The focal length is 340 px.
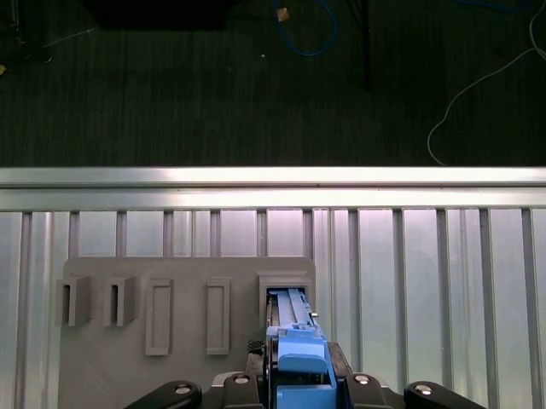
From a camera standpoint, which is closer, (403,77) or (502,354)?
(502,354)

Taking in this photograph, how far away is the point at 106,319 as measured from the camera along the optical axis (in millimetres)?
251

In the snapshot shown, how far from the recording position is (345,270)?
292 millimetres

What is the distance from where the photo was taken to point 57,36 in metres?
1.091

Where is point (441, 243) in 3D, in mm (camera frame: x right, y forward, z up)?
(150, 299, -31)

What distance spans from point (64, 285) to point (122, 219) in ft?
0.218

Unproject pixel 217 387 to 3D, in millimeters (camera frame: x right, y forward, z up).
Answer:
(-18, 108, -58)

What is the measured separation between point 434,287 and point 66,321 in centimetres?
30.1

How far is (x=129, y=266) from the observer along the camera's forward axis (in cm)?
27.5

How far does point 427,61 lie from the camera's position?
1.163m

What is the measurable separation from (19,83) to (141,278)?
1169mm

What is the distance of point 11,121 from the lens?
1.066 m

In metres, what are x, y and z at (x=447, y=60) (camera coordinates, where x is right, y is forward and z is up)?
(0.609, 1.168, 0.521)

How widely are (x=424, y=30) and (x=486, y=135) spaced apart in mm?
427

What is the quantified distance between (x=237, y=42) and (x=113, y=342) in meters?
1.087

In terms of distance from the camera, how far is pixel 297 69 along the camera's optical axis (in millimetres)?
1133

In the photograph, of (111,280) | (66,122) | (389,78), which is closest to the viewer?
(111,280)

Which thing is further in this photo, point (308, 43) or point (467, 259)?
point (308, 43)

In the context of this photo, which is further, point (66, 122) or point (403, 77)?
point (403, 77)

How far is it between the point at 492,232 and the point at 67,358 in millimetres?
378

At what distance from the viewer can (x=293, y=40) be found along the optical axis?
1.142 m

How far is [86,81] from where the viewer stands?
1.085 m

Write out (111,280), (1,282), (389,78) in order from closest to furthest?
(111,280)
(1,282)
(389,78)
